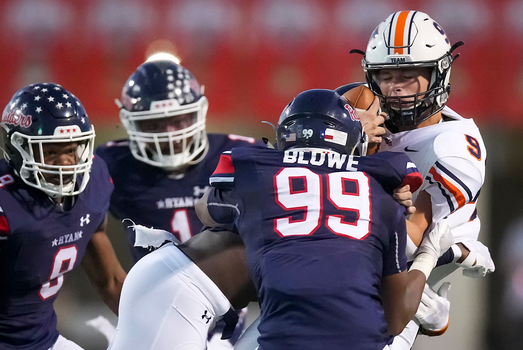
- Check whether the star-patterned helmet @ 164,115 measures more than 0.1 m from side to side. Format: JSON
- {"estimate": true}
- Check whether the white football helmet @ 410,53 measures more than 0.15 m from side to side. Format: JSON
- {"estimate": true}
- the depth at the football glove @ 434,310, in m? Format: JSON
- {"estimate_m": 2.060}
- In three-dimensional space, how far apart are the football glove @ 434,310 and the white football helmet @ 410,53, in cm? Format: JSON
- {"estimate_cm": 66.0}
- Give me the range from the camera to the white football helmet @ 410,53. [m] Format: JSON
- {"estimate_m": 2.060}
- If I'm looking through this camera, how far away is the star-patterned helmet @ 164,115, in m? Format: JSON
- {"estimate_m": 2.237}
